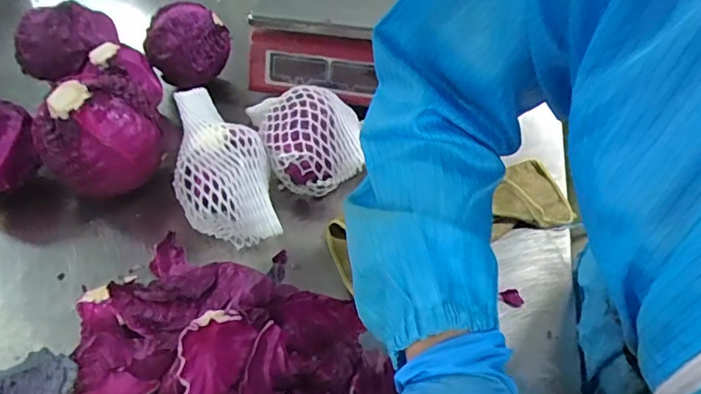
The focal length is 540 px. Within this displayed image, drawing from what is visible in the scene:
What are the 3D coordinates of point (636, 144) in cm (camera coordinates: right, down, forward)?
(12.6, -2.3, 23.9)

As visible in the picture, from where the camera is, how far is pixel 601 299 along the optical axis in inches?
17.53

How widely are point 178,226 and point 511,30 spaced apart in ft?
1.342

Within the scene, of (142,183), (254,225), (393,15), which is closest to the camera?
(393,15)

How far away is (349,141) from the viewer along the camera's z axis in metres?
0.546

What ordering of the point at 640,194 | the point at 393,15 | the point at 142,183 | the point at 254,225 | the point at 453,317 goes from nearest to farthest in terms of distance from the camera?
1. the point at 640,194
2. the point at 453,317
3. the point at 393,15
4. the point at 254,225
5. the point at 142,183

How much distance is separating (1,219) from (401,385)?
1.614 feet

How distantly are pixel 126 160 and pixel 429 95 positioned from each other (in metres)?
0.337

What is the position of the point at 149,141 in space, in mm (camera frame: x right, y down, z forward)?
(-207, -57, 556)

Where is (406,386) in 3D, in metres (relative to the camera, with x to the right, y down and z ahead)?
(0.032, 0.107, 0.307)

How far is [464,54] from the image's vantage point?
0.333m

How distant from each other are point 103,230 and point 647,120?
519 mm

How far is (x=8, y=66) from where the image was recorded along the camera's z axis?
2.701 feet

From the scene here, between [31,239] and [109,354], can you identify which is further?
[31,239]

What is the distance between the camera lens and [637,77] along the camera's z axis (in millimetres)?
234

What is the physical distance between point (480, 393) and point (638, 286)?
9.4 centimetres

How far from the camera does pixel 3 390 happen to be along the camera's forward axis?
425 millimetres

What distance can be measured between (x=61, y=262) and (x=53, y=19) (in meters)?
0.319

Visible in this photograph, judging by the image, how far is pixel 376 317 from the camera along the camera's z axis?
0.351 metres

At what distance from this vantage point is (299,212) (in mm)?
594

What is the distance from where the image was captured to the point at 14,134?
57.5 cm

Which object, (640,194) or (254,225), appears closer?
(640,194)

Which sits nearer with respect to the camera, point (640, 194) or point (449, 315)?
point (640, 194)
